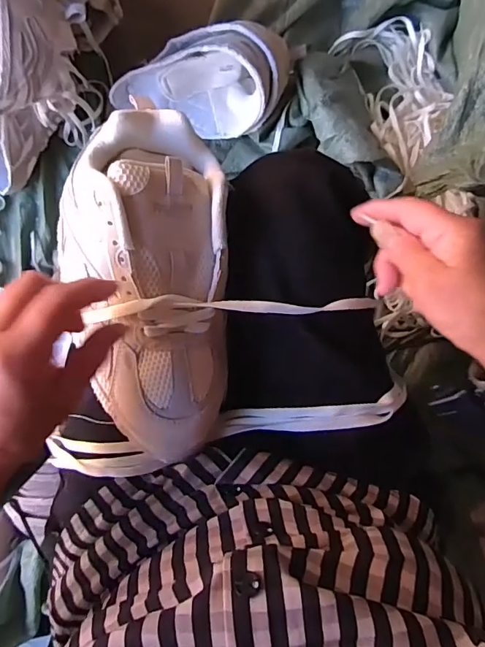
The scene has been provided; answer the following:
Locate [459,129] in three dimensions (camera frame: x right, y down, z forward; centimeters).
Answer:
(25.3, -22.6, 52.1)

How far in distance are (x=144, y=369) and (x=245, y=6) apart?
0.706m

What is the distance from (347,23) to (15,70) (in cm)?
55.7

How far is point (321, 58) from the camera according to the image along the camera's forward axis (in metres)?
0.680

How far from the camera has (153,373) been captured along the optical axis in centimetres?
32.5

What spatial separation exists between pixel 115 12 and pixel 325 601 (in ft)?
2.484

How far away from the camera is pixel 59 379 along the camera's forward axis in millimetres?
259

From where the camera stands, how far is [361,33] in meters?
0.731

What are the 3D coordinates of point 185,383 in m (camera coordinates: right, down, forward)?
(-0.041, 0.044, 0.326)

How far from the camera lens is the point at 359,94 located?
0.731 metres

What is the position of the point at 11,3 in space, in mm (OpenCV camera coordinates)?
(-253, -351, 490)

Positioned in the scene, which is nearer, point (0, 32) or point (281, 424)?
point (281, 424)

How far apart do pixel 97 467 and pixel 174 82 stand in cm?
59.4

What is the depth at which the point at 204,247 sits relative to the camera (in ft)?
1.055

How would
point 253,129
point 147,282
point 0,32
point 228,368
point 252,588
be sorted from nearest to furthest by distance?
point 252,588 → point 147,282 → point 228,368 → point 0,32 → point 253,129

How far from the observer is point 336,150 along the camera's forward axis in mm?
648

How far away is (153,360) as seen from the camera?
1.065ft

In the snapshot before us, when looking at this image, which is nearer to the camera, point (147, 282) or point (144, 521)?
point (147, 282)

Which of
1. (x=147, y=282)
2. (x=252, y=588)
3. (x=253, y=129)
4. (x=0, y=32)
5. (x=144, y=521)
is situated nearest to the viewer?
(x=252, y=588)

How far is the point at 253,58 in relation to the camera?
24.14 inches

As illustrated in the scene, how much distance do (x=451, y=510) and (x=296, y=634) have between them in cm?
37.0

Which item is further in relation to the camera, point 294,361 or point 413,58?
point 413,58

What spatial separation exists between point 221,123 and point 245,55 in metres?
0.143
